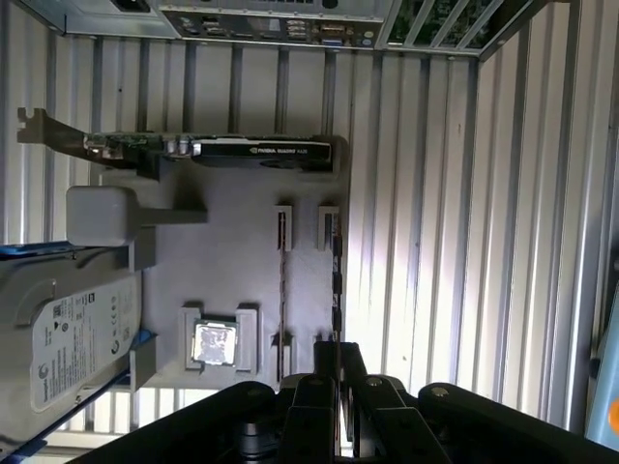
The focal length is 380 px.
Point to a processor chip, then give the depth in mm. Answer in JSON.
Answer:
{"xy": [214, 343], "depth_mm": 311}

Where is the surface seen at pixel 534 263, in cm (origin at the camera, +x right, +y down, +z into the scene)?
(19.0, 2.3, 32.2)

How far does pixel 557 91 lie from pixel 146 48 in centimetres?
34.4

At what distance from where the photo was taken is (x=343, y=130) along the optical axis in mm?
316

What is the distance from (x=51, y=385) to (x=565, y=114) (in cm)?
41.7

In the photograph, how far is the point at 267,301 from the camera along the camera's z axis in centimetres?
31.9

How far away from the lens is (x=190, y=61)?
31.6 centimetres

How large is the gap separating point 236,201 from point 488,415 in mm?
252

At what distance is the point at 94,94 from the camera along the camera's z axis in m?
0.319

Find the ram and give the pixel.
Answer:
[336,280]

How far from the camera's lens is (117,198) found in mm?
179

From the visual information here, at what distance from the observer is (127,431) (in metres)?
0.338

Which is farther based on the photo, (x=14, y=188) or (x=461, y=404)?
(x=14, y=188)

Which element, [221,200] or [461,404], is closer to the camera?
[461,404]

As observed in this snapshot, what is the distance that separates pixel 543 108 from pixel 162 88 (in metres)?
0.318

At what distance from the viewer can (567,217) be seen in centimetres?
32.0

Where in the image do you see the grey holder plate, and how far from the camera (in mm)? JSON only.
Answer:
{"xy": [232, 250], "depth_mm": 317}

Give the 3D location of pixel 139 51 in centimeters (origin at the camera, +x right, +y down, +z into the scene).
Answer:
(-14.2, -15.4, 31.6)

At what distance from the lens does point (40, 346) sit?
0.680 ft

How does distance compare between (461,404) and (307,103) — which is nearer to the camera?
(461,404)
